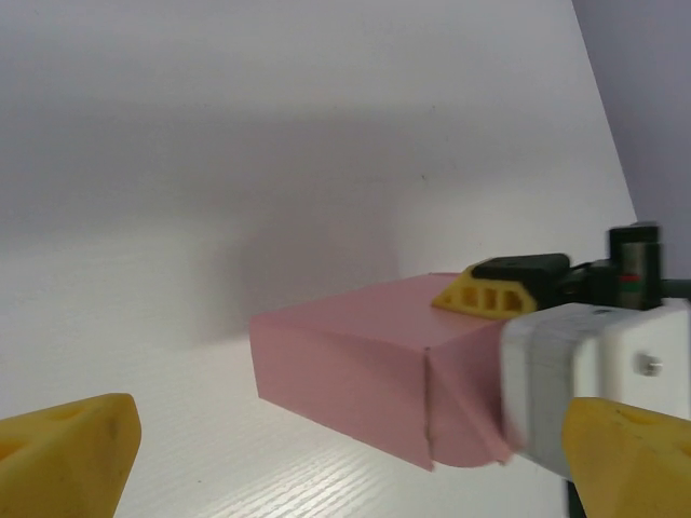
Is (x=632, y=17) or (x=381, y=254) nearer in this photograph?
(x=381, y=254)

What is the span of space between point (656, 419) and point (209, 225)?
23.0 centimetres

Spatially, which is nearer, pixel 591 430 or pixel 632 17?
pixel 591 430

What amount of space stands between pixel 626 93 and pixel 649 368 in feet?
2.03

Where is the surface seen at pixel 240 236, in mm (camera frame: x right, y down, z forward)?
(-63, -14, 264)

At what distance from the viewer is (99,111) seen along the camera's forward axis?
233 millimetres

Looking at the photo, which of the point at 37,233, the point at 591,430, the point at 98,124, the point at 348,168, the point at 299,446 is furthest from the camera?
the point at 348,168

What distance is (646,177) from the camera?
22.91 inches

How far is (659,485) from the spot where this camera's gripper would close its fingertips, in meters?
0.06

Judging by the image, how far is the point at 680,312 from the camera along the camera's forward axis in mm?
128

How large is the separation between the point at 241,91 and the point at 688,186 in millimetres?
587

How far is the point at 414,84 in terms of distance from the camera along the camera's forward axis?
37.3 centimetres

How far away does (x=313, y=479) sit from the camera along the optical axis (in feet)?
0.85

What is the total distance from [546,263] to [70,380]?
22.0 centimetres

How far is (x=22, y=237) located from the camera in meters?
0.20

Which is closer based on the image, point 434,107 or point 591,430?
point 591,430

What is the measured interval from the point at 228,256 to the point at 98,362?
0.290 ft

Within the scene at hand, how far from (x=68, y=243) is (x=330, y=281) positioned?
0.15 m

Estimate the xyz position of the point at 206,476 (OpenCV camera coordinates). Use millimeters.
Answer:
(-74, 118, 228)

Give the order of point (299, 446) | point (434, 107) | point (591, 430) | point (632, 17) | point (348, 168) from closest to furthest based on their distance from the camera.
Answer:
point (591, 430)
point (299, 446)
point (348, 168)
point (434, 107)
point (632, 17)

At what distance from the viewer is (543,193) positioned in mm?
450

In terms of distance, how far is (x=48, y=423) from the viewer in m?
0.07

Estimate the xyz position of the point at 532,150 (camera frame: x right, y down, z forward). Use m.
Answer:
(0.206, -0.117, 0.454)

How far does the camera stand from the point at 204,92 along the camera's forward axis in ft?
0.88

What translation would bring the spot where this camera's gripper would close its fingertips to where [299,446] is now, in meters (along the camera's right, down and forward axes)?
(-0.028, 0.081, 0.166)

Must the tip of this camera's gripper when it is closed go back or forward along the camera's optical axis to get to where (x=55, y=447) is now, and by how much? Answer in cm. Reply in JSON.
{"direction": "back", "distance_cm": 2.4}

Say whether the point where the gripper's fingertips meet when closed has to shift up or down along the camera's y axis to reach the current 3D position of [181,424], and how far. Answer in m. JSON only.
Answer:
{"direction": "down", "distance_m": 0.055}
